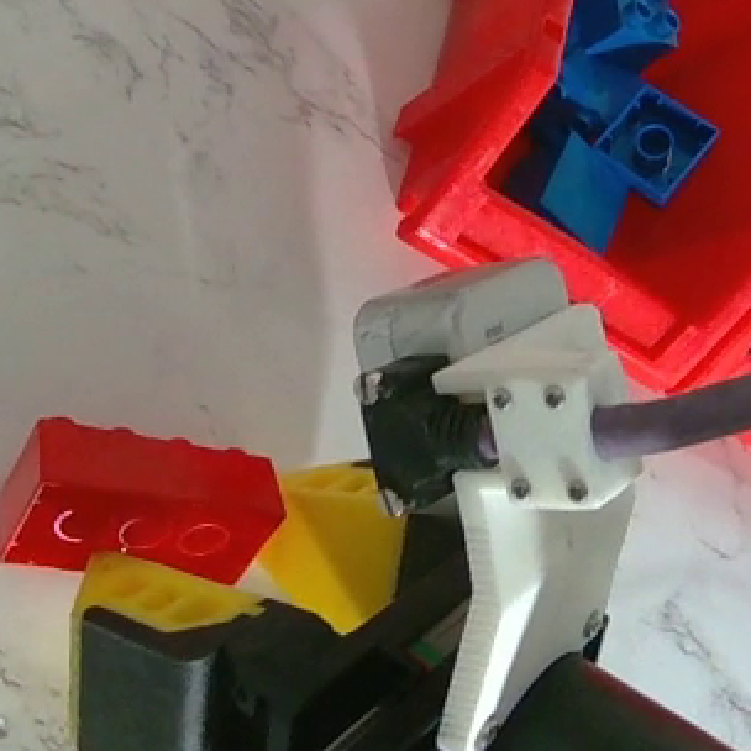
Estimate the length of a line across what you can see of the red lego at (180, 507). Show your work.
Actual size ≈ 6.9 cm
Edge pixels: (5, 486), (280, 519)
Size in pixels = √((280 − 5)² + (519 − 486)²) = 277 px
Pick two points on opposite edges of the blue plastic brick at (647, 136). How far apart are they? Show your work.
Actual size ≈ 3.2 cm
Edge pixels: (621, 115), (691, 171)
Size in pixels = √((691 − 621)² + (171 − 115)²) = 90 px
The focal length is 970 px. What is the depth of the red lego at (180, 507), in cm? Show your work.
Distance = focal length × actual size / size in pixels = 970 × 6.9 / 277 = 24.2 cm
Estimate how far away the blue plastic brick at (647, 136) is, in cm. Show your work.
Distance = focal length × actual size / size in pixels = 970 × 3.2 / 90 = 34.5 cm
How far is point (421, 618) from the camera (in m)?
0.18
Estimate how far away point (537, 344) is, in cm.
16.6
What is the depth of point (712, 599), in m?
0.36
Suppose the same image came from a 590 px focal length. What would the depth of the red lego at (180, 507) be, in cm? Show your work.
Distance = focal length × actual size / size in pixels = 590 × 6.9 / 277 = 14.7 cm
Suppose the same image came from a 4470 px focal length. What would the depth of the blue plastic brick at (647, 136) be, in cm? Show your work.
Distance = focal length × actual size / size in pixels = 4470 × 3.2 / 90 = 158.9 cm
